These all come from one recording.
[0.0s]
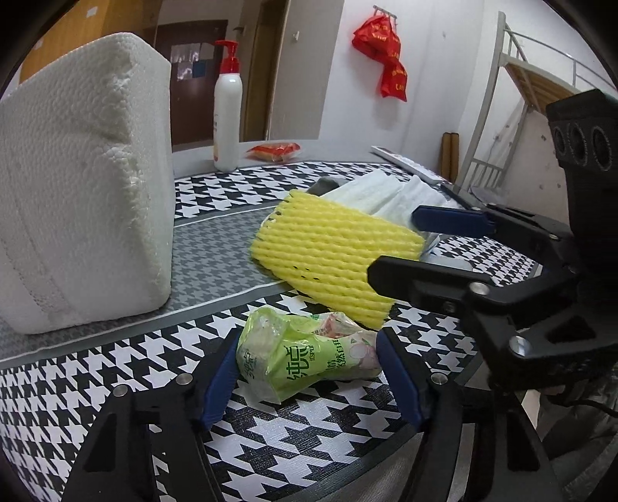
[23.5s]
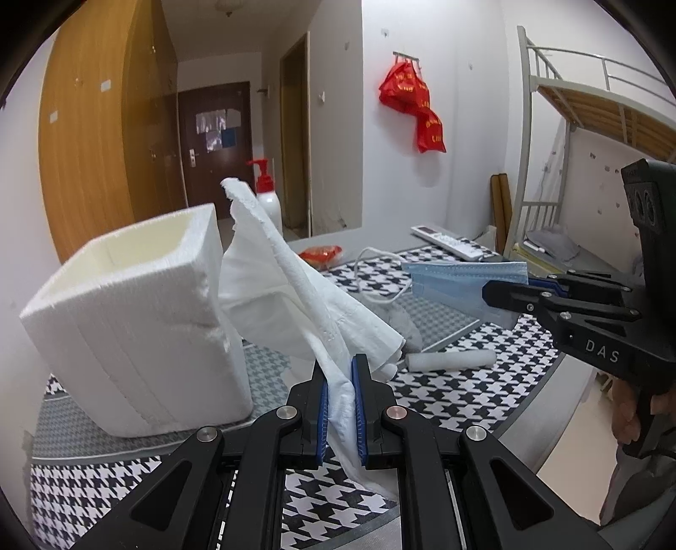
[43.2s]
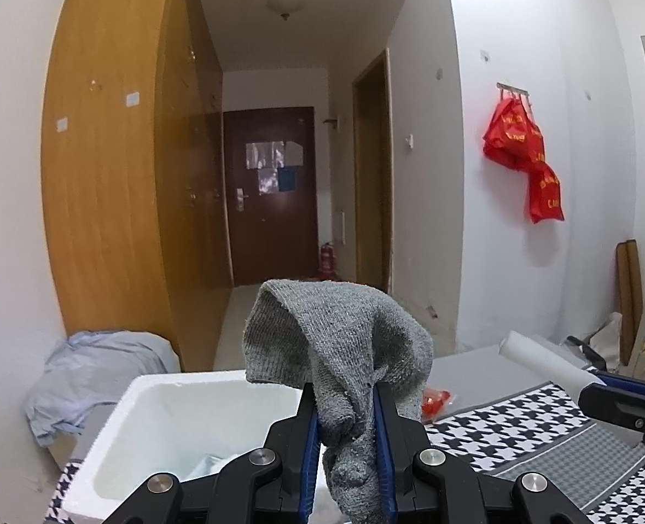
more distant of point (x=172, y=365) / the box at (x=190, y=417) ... point (x=172, y=365)
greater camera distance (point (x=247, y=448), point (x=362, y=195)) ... point (x=362, y=195)
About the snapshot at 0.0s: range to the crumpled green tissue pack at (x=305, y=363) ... 92 millimetres
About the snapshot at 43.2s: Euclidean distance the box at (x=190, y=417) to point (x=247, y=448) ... 65 millimetres
